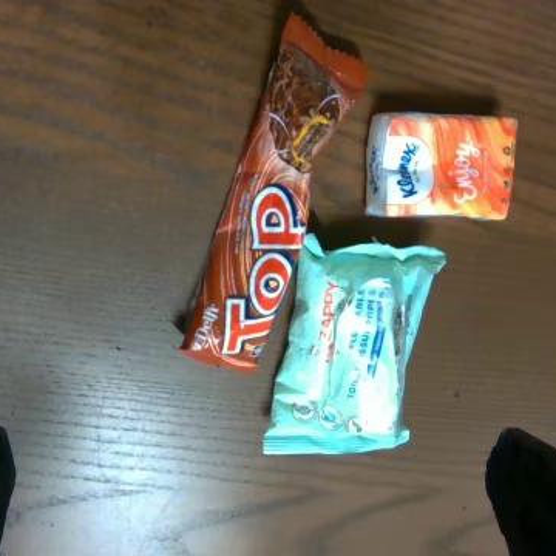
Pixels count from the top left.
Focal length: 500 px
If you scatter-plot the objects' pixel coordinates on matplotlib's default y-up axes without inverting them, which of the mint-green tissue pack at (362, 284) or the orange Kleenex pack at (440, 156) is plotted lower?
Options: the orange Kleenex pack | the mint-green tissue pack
the orange Kleenex pack
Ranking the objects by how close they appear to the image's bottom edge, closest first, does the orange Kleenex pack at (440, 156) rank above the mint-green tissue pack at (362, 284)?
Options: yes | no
no
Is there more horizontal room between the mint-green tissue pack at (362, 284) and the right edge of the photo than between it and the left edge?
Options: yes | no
no
